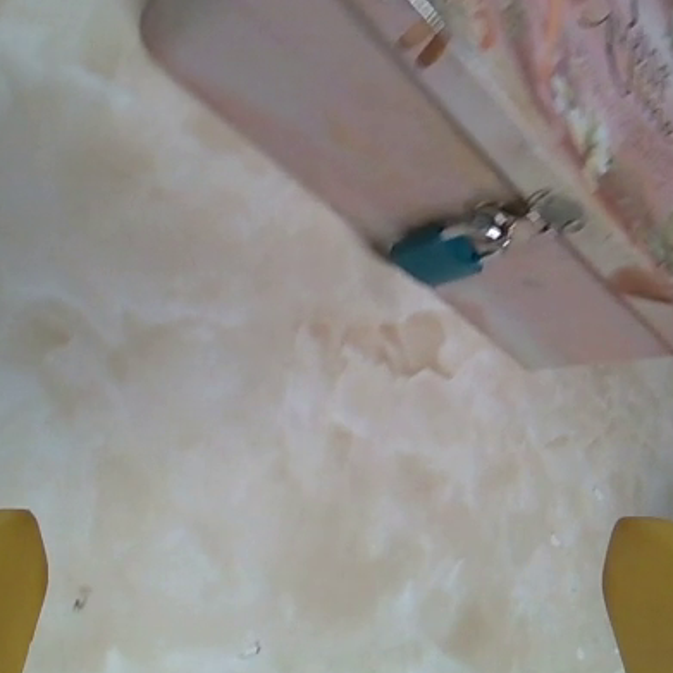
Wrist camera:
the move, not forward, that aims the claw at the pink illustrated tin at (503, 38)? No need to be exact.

50 mm right, 55 mm up

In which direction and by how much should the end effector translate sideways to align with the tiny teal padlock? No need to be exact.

39 mm right

